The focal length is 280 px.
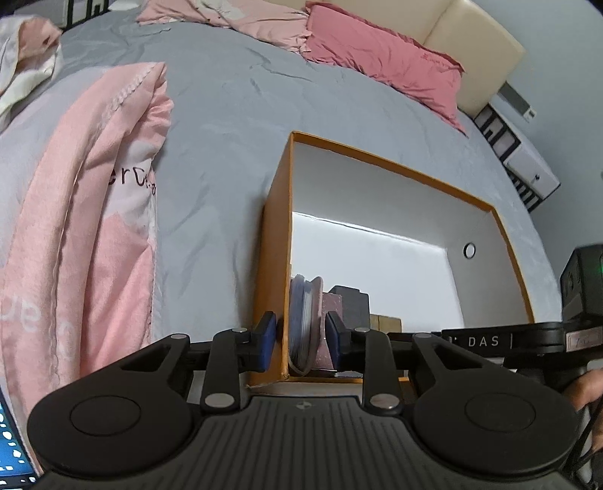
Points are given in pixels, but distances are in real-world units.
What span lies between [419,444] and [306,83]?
2.350 ft

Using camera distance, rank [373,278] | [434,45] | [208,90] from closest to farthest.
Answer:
[373,278] → [208,90] → [434,45]

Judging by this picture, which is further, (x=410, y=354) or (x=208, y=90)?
(x=208, y=90)

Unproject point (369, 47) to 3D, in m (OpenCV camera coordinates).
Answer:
(0.240, -0.742, 0.800)

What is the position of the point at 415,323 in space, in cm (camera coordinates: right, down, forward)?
(14.2, 9.0, 32.8)

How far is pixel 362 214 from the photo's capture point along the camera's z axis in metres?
0.353

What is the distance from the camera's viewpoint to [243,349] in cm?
10.1

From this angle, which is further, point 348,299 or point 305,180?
point 305,180

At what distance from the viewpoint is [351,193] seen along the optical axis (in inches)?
12.67

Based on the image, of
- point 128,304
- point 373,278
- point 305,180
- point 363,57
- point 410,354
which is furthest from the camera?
point 363,57

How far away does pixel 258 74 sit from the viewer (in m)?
0.550

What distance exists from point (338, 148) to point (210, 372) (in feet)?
0.803

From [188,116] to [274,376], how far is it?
1.357ft

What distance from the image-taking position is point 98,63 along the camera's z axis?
39.9 cm

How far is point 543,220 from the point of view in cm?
116.9

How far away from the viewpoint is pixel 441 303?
36.0 centimetres

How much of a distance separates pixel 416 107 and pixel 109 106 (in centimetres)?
92.2

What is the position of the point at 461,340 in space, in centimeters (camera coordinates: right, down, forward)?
(10.4, 5.8, 15.8)

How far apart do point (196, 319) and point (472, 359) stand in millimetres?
230

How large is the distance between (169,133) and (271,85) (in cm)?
29.2

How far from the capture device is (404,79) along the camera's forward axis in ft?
2.753

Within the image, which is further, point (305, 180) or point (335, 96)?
point (335, 96)

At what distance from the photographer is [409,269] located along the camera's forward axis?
37.1 cm
